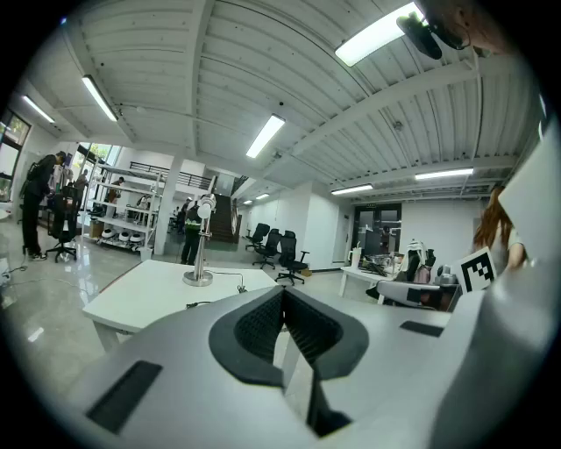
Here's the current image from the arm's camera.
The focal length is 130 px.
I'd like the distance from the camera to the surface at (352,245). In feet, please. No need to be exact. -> 16
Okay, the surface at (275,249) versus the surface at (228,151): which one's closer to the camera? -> surface at (228,151)
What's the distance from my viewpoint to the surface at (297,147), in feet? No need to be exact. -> 8
